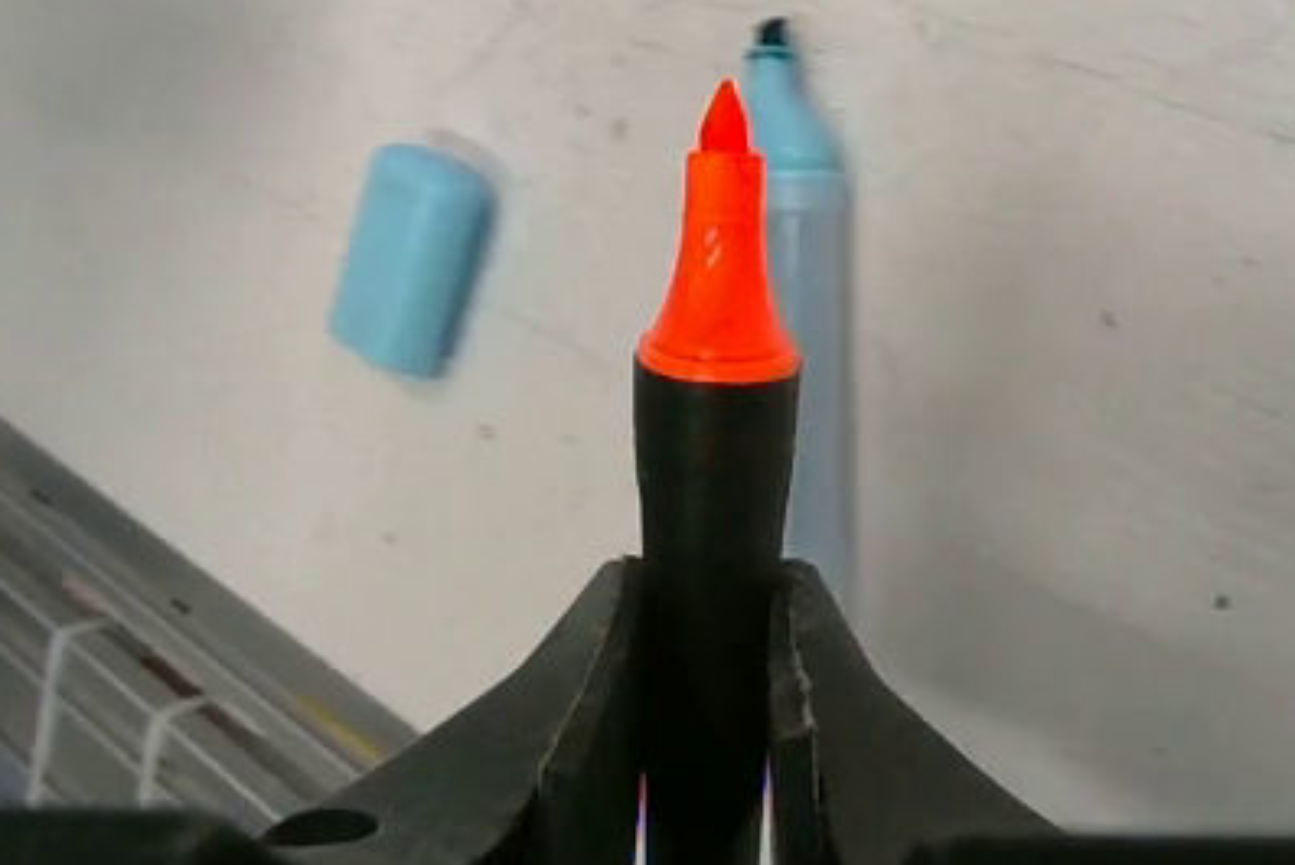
Is the orange marker located at (719,360) nearer the camera than the blue marker located at (807,174), or is it the reverse? The orange marker
What distance separates the blue marker located at (807,174) from the blue cap located at (422,223)? Roughly is fine. Don't use digits. Eight centimetres
What's the overall length of the blue cap located at (422,223)? Roughly is fine. Don't use digits. Four centimetres
